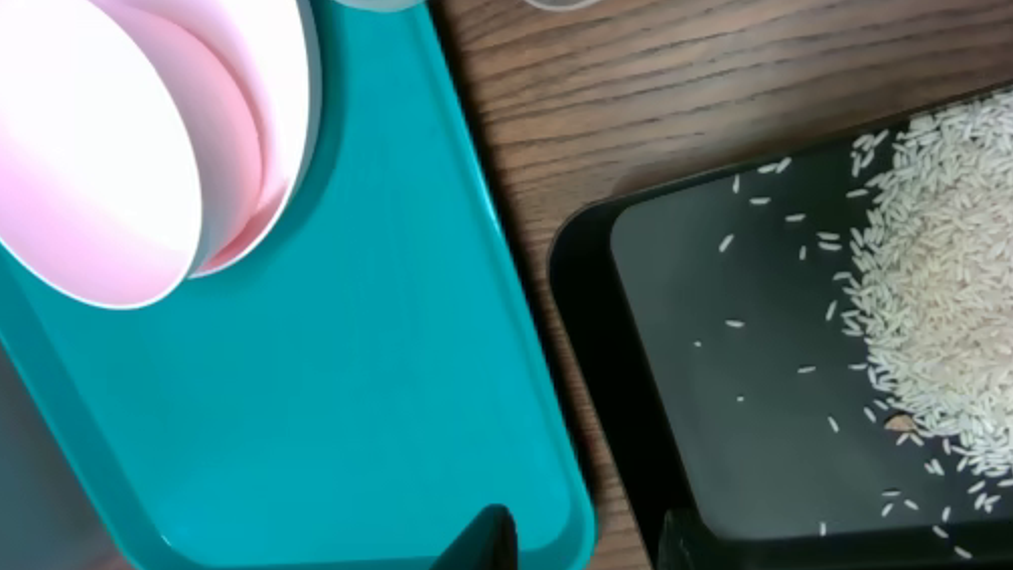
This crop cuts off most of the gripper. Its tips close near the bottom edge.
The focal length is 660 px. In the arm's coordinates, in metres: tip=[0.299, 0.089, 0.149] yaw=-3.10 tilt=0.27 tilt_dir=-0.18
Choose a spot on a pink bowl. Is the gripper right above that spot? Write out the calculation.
Pink bowl: pixel (103, 154)
Where the gripper would land: (700, 251)
Error right in the image ≈ -0.263 m
Error up in the image ≈ 0.025 m
Image right, in the arm's axes = (cos(yaw), sin(yaw)) = (cos(-3.10), sin(-3.10)) = (-0.999, -0.042)
Image up, in the arm's axes = (-sin(yaw), cos(yaw)) = (0.042, -0.999)
Move = error right * image right + error up * image up = -0.263 * (-0.999, -0.042) + 0.025 * (0.042, -0.999) = (0.264, -0.014) m
New position = tip + move = (0.299, 0.089) + (0.264, -0.014) = (0.563, 0.075) m
Length of the move = sqrt(0.264^2 + (-0.014)^2) = 0.264 m
Lined up (within 0.02 m)? 0.264 >= 0.02, so no
